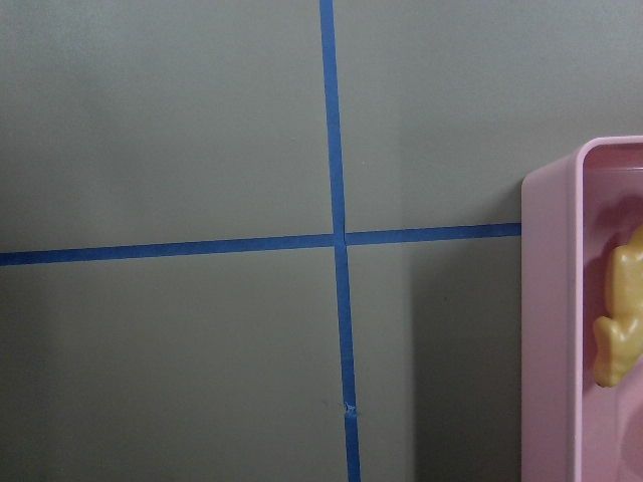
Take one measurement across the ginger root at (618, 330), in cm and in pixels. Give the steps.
Actual size ≈ 10.0 cm
Edges: (618, 246), (618, 382)
Size in the image = 382 - 246 = 136 px
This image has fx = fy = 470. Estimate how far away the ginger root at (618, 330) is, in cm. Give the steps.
Distance from the camera = focal length × actual size / size in the image = 470 × 10.0 / 136 = 34.6 cm
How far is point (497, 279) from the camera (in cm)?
37.9
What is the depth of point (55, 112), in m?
0.392
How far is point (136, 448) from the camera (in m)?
0.407
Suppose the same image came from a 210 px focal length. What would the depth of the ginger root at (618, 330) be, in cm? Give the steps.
Distance from the camera = focal length × actual size / size in the image = 210 × 10.0 / 136 = 15.4 cm
